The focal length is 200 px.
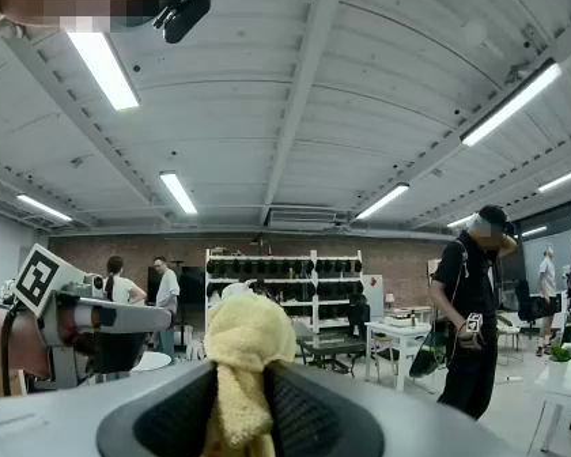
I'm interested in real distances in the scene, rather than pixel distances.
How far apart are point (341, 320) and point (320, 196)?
2.466 m

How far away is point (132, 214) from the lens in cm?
372.1

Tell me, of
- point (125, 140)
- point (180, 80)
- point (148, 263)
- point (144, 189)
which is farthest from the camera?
point (148, 263)

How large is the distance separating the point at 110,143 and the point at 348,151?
3.045m

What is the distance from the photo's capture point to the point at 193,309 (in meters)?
3.548

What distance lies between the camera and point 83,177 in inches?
90.79

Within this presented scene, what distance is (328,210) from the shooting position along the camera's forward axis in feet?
13.918

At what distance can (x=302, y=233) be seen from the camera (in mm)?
4832

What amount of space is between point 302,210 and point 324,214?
46.5cm

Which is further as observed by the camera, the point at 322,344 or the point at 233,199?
the point at 233,199

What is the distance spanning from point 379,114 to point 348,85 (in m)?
0.560

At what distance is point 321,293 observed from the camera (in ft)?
12.920

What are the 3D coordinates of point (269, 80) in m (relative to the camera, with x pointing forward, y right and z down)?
(1.696, -0.092, -1.336)

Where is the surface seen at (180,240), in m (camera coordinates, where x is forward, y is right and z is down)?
(4.201, -2.349, 0.216)

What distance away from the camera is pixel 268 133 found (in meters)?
2.334

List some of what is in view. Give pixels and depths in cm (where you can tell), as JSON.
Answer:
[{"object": "cloth", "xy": [244, 382]}, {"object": "shelving rack", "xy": [283, 275], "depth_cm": 390.1}]

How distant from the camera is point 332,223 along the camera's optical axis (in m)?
4.457
